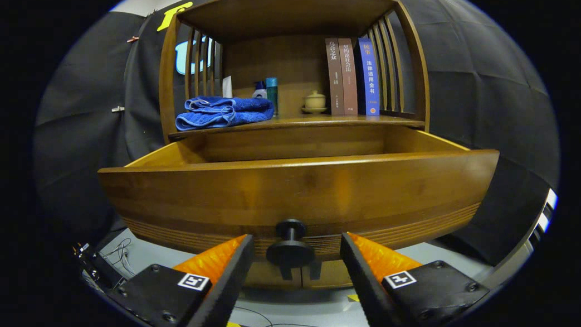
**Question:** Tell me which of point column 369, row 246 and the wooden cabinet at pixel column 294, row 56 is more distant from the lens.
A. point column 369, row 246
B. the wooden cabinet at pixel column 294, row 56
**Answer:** B. the wooden cabinet at pixel column 294, row 56

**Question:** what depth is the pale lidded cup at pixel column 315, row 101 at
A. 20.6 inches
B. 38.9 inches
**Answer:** A. 20.6 inches

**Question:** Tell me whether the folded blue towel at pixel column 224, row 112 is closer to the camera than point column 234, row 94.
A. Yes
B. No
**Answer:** A. Yes

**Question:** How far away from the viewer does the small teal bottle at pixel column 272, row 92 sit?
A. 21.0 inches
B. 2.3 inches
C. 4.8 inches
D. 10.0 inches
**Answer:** A. 21.0 inches

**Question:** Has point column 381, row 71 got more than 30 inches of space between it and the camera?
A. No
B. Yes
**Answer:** A. No

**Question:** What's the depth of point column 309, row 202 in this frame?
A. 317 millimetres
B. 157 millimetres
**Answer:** B. 157 millimetres

